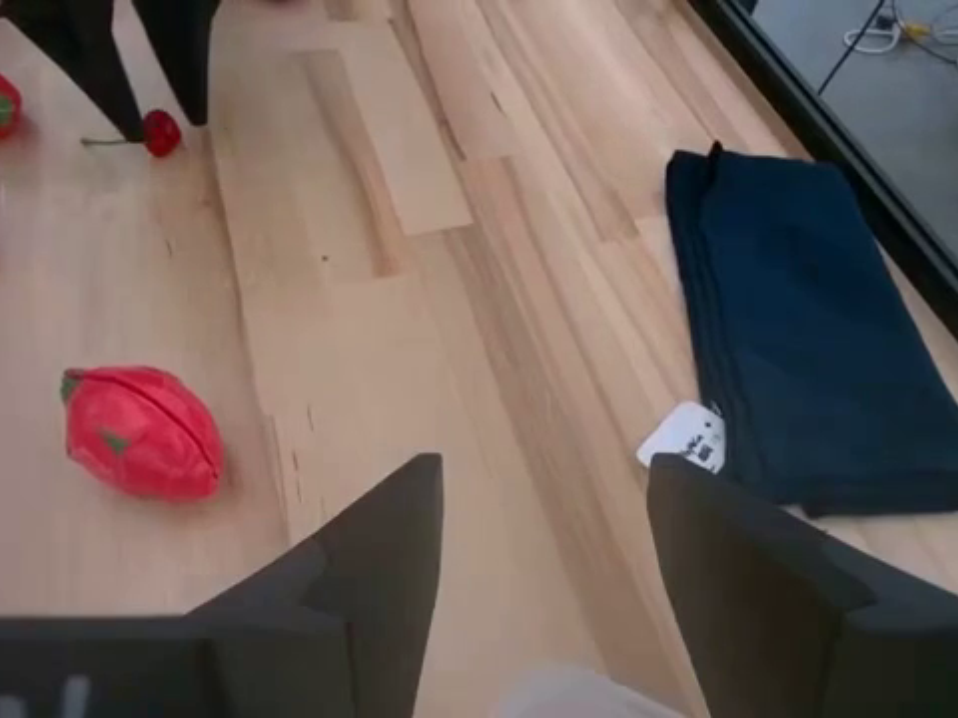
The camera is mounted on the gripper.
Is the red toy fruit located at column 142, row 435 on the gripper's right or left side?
Left, no doubt.
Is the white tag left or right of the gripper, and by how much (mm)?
Best guess: 85 millimeters to the right.
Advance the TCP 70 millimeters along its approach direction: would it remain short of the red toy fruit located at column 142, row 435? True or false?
true
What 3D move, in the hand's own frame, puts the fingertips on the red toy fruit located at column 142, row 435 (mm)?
Shift 145 millimeters to the left, 57 millimeters down and 125 millimeters forward.
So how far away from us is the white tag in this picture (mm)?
Close to 320 millimeters.
